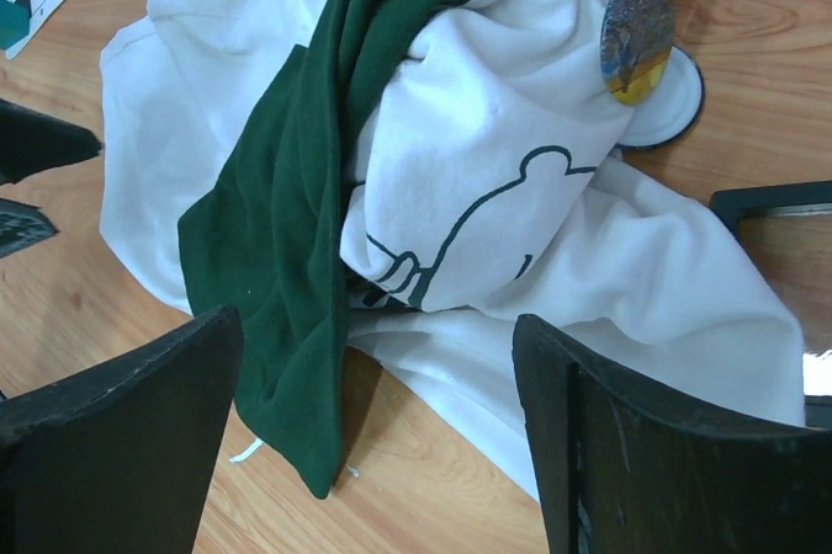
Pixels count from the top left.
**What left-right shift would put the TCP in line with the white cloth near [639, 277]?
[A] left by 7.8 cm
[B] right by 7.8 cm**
B

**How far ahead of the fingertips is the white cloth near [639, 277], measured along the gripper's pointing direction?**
1.3 cm

